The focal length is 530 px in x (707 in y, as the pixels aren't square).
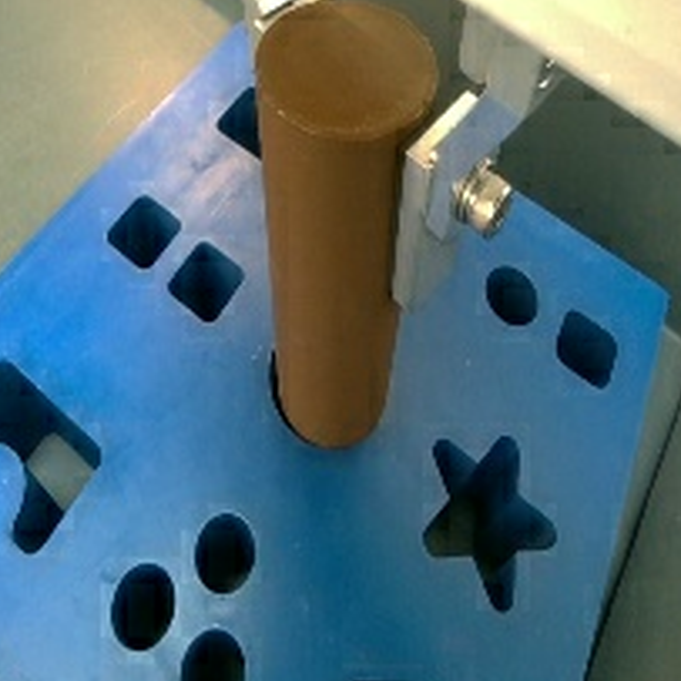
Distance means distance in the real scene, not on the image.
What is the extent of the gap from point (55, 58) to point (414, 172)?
30.4 cm

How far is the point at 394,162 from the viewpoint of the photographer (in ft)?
0.352

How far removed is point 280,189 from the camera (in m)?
0.116

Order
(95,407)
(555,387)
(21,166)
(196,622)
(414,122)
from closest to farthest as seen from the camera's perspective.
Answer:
(414,122) → (196,622) → (95,407) → (555,387) → (21,166)

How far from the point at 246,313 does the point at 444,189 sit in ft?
0.363

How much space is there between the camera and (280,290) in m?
0.140

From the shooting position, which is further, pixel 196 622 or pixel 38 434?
pixel 38 434

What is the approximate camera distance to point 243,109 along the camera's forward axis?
0.252 meters

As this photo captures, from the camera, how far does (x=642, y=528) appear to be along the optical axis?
0.230 metres

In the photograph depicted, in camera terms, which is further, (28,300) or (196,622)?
(28,300)

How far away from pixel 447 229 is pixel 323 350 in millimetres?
44

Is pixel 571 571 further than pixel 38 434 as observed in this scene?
No

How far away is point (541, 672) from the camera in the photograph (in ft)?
0.535

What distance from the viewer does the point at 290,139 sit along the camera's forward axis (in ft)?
0.343

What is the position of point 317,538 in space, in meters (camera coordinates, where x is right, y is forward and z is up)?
(-0.008, 0.172, -0.048)

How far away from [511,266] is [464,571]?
0.331 ft

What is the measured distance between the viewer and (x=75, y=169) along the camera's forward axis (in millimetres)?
284

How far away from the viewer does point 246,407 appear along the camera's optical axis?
18.7 centimetres

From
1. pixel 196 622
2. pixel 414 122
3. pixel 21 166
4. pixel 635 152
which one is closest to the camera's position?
pixel 414 122

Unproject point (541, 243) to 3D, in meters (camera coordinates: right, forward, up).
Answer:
(0.089, 0.231, 0.032)

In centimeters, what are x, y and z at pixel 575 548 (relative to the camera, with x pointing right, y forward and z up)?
(7.9, 17.9, -5.3)

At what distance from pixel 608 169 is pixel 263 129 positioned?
0.220 metres

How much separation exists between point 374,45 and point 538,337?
0.426 ft
